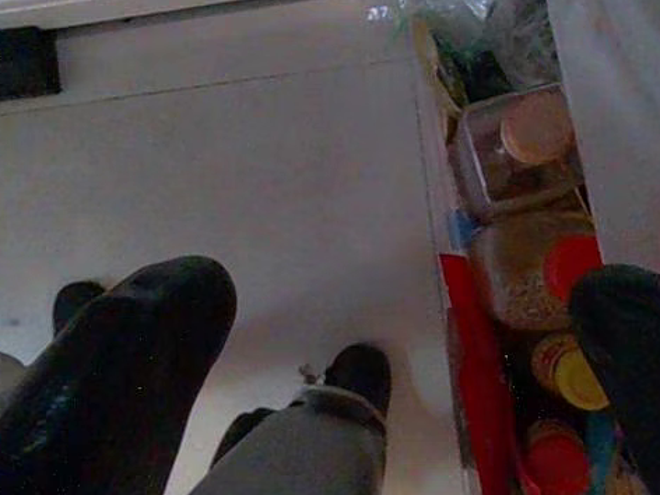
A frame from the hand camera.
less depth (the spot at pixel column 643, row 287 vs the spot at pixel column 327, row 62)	the spot at pixel column 643, row 287
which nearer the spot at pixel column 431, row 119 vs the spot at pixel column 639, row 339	the spot at pixel column 639, row 339
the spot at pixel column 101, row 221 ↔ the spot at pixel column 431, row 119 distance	379 mm
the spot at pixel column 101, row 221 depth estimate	641 mm
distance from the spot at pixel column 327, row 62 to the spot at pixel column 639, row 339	569 mm
